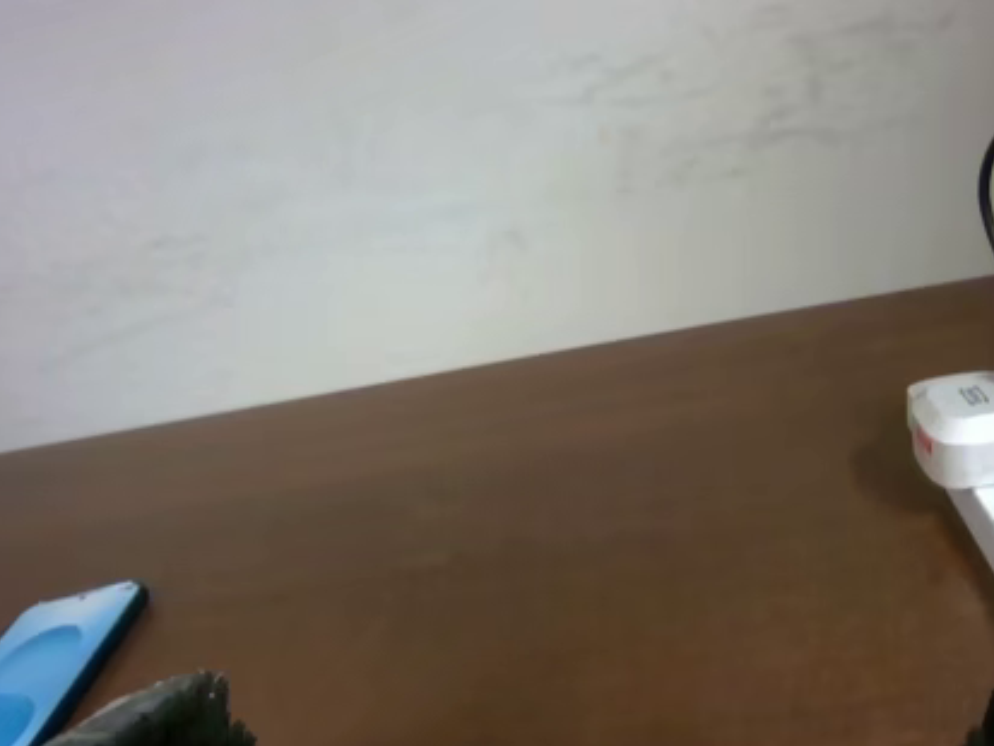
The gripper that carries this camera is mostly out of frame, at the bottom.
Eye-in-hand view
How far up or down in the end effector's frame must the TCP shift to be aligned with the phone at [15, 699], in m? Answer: down by 0.203
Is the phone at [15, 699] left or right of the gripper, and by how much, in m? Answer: left by 0.290
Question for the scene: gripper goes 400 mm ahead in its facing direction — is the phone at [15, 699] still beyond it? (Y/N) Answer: N.
